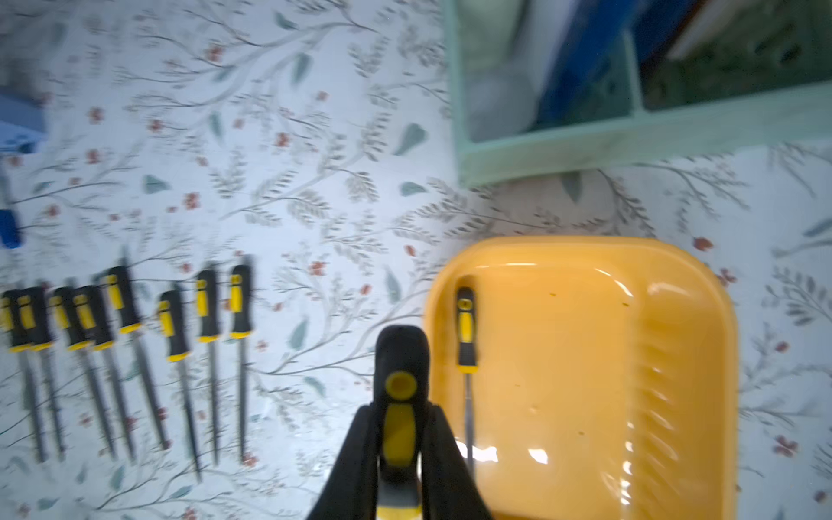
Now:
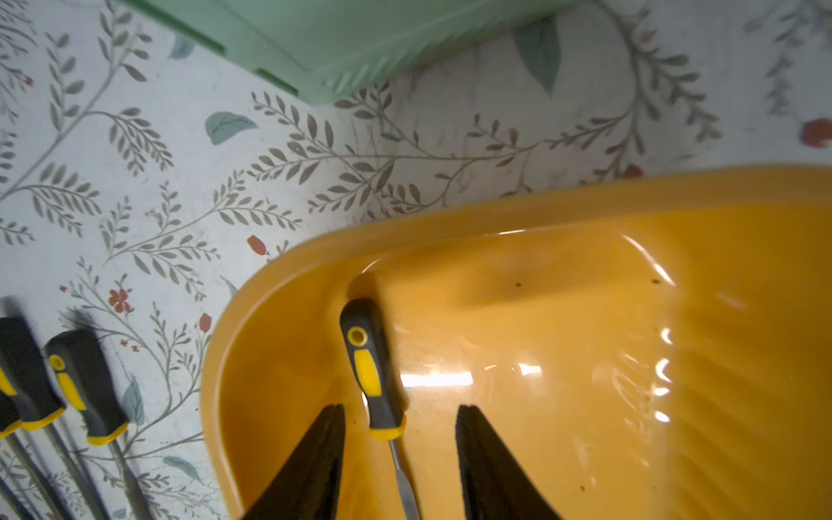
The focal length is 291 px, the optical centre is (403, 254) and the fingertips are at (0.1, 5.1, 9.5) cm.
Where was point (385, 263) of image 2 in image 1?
[483, 270]
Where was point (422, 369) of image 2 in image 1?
[491, 336]
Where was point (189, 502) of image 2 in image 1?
[310, 414]
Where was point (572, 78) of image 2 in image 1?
[587, 199]
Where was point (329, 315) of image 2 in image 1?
[449, 292]
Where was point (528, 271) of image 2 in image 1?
[559, 287]
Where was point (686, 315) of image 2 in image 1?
[640, 323]
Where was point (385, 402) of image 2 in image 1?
[471, 348]
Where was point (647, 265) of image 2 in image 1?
[621, 294]
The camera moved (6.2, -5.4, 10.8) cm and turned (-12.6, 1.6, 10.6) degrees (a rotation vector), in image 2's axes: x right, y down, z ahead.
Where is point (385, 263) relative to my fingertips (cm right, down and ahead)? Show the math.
Match in image 1: (483, 270)
Lens distortion: small
Without the rotation = (483, 270) rotated by (12.6, -1.6, -10.6) degrees = (471, 191)
Parallax in x = 471 - 385 = 86 px
Pixels from centre = 471 - 403 = 68 px
Depth = (focal length × move right - pixels from centre × move ahead) / parallax = (291 × 6.2 - 68 × 10.8) / 86 = (1804.2 - 734.4) / 86 = 1069.8 / 86 = 12.4 cm
Right of the camera = (x - centre x) × depth / focal length = (385 - 403) × 12.4 / 291 = -0.8 cm
Down from the camera = (y - centre y) × depth / focal length = (263 - 254) × 12.4 / 291 = 0.4 cm
Offset = (right, down, depth) - fingertips = (-0.8, 0.4, 12.4) - (0.1, 5.1, 9.5) = (-0.9, -4.7, 2.9) cm
Is that point where the fingertips would close? no
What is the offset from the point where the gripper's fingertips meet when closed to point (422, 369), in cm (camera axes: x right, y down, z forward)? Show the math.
Match in image 1: (491, 336)
Lens distortion: small
Without the rotation = (491, 336) rotated by (12.6, -1.6, -10.6) degrees = (487, 254)
Parallax in y = 254 - 369 = -115 px
Pixels from centre = 254 - 254 = 0 px
Depth = (focal length × move down - pixels from centre × move ahead) / parallax = (291 × (-5.4) - 0 × 10.8) / (-115) = (-1571.4 - 0) / (-115) = -1571.4 / (-115) = 13.7 cm
Right of the camera ≈ 0.9 cm
Down from the camera ≈ 5.0 cm
Offset = (right, down, depth) - fingertips = (0.9, 5.0, 13.7) - (0.1, 5.1, 9.5) = (0.8, -0.1, 4.2) cm
Is that point where the fingertips would close? no
